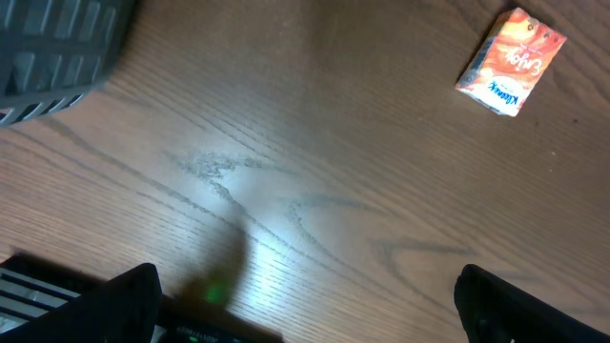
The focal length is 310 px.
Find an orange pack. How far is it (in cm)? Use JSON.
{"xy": [521, 44], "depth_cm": 25.1}
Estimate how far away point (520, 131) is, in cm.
30.3
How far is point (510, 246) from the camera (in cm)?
33.9
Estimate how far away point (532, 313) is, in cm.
6.4
